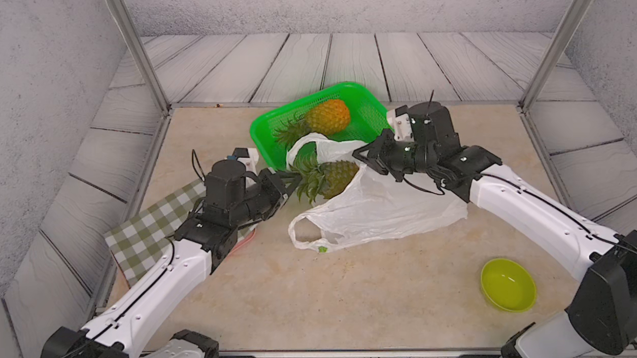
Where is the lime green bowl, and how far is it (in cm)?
(507, 285), 85.4 cm
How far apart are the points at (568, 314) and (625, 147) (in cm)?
57.6
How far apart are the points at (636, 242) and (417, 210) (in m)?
0.403
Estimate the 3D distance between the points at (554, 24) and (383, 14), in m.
0.472
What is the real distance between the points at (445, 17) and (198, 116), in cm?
79.9
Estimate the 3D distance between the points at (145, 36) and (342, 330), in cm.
91.5
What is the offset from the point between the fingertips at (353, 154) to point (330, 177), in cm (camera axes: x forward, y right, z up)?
2.6, -4.7, -5.1
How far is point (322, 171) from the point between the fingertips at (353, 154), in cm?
7.7
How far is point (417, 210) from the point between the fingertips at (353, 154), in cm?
18.4
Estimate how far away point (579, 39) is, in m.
1.016
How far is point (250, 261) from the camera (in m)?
0.907
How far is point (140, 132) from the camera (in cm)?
113.5
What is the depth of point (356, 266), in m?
0.902
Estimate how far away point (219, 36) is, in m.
1.088
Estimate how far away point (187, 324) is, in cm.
81.8
